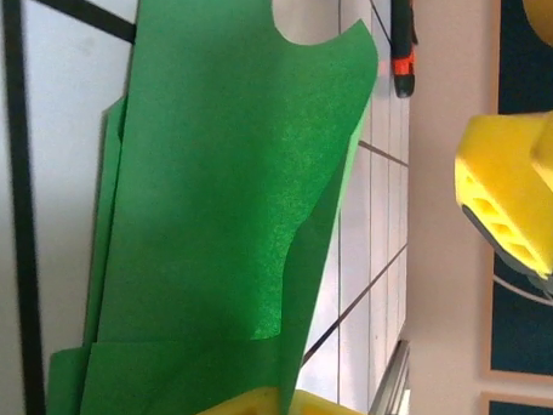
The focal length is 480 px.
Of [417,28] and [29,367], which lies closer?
[29,367]

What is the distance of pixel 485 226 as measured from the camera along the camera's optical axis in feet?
0.585

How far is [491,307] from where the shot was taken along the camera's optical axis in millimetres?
651

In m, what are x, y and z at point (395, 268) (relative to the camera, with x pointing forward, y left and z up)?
(0.514, -0.128, -0.066)

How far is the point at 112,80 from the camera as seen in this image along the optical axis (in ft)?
0.284

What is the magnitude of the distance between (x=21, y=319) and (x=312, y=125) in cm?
9.0

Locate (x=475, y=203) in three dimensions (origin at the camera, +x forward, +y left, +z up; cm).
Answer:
(17.2, -7.1, 0.1)

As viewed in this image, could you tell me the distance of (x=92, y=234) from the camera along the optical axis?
8.1 cm

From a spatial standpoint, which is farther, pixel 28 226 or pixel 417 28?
pixel 417 28

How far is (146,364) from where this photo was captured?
0.088 metres

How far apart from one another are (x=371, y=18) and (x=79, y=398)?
328 mm

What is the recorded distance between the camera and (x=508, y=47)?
63.4 cm

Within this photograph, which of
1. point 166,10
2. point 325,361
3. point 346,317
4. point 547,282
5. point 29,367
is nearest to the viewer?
point 29,367

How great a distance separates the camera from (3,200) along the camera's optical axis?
0.065 metres

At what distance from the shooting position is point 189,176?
10.3 cm

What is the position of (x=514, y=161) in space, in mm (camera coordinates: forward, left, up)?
(159, -78, 15)

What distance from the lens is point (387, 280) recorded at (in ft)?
1.472

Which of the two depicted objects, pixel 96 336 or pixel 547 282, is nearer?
pixel 96 336

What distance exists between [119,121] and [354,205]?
223 millimetres

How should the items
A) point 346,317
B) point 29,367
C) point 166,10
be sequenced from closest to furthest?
point 29,367
point 166,10
point 346,317

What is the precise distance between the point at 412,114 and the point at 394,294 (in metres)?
0.277

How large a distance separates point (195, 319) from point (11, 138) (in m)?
0.052

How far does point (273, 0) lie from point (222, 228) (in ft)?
0.296
